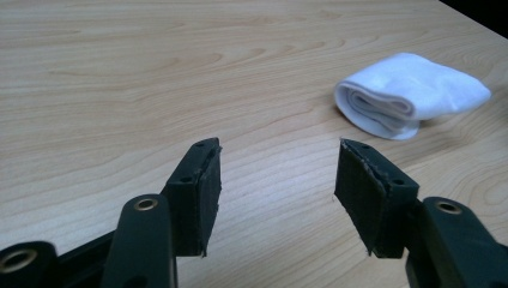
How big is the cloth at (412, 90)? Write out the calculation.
Real size: about 9.6 cm
Edge pixels: (350, 119), (457, 70)
Apparent size = sqrt((457 - 350)^2 + (119 - 70)^2) = 118 px
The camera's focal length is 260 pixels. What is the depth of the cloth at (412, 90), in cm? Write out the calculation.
Distance = focal length * real size / apparent size = 260 * 9.6 / 118 = 21.2 cm
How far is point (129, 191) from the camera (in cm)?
15.3
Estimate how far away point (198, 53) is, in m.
0.25
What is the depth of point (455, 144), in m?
0.24
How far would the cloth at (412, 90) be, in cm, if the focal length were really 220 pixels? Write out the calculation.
Distance = focal length * real size / apparent size = 220 * 9.6 / 118 = 17.9 cm
